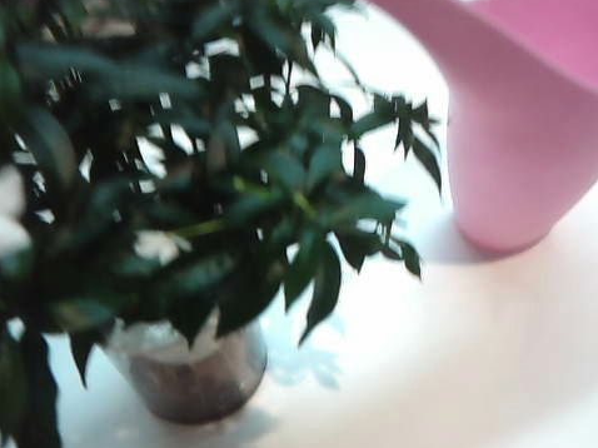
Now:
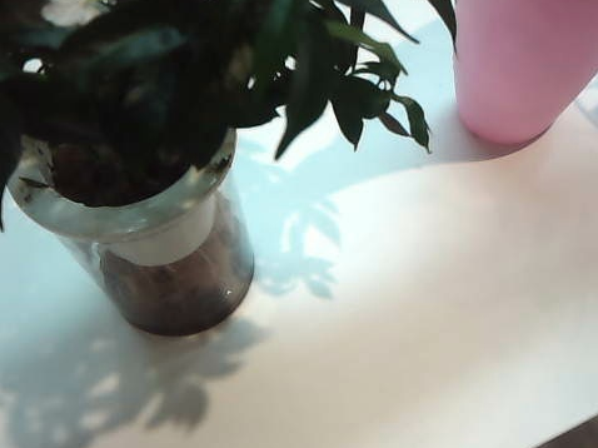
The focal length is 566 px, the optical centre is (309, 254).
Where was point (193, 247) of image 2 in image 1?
[213, 345]
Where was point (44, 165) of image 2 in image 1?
hidden
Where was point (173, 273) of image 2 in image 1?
[194, 367]
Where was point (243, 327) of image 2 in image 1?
[256, 416]
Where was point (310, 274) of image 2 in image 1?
[319, 365]
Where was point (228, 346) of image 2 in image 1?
[242, 435]
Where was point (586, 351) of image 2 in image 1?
[574, 441]
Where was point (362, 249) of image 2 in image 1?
[365, 342]
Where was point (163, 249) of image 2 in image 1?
[188, 353]
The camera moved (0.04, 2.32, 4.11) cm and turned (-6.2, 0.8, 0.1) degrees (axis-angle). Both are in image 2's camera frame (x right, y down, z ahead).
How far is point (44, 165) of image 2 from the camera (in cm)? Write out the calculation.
In image 1: hidden, so can't triangulate
Estimated depth ≈ 26.8 cm
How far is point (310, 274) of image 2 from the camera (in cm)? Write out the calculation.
In image 1: (319, 365)
Lens distortion: small
Without the rotation = (319, 365) rotated by (6.2, -0.8, -0.1) degrees = (311, 302)
Shift in y = 302 − 274 = 28 px
Pixels from centre = 302 − 254 = 48 px
Depth = (focal length × move down − pixels from centre × move ahead) / shift = (566 × 2.32 − 48 × 4.11) / 28 = (1313.12 − 197.28) / 28 = 1115.84 / 28 = 39.9 cm
